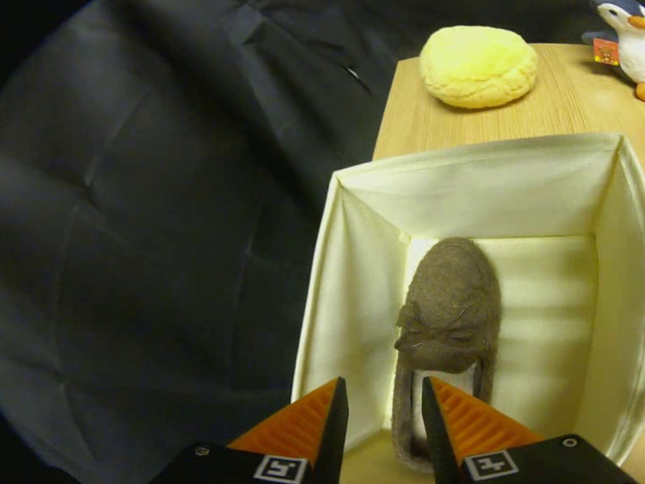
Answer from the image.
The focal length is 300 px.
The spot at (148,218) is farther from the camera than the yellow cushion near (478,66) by 196 mm.
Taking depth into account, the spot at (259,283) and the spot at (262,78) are 560 mm apart.
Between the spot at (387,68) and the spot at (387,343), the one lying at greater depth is the spot at (387,68).
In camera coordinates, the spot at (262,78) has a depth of 635 mm.
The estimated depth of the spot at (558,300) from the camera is 209 mm.
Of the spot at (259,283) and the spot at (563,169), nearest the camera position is the spot at (563,169).
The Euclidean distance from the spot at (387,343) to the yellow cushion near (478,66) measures 381 mm.
